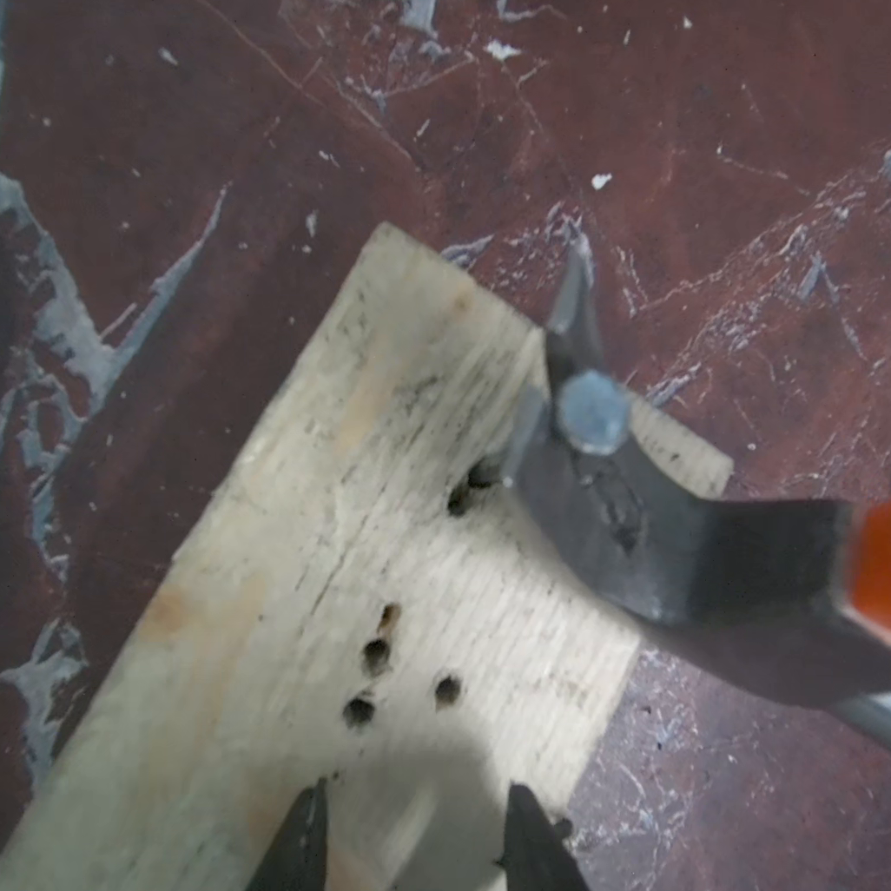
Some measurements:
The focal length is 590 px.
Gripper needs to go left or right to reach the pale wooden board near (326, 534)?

left

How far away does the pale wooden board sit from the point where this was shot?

10.1 centimeters

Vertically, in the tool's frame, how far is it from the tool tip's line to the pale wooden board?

3.4 centimeters up

